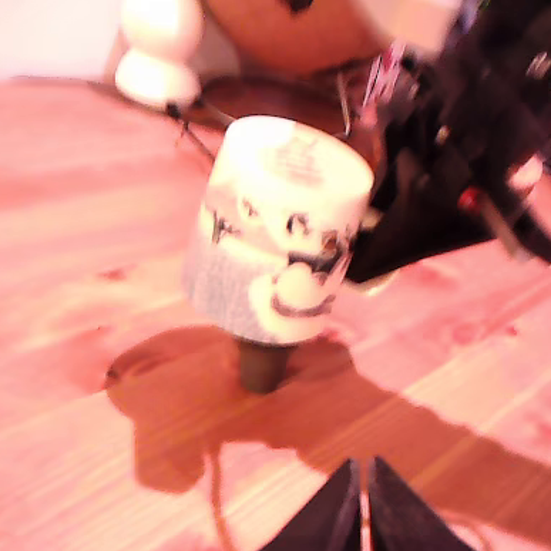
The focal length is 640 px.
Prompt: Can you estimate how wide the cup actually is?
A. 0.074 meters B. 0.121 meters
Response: A. 0.074 meters

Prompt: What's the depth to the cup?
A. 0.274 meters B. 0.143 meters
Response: A. 0.274 meters

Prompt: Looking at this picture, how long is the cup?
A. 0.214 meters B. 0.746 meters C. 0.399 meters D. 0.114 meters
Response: D. 0.114 meters

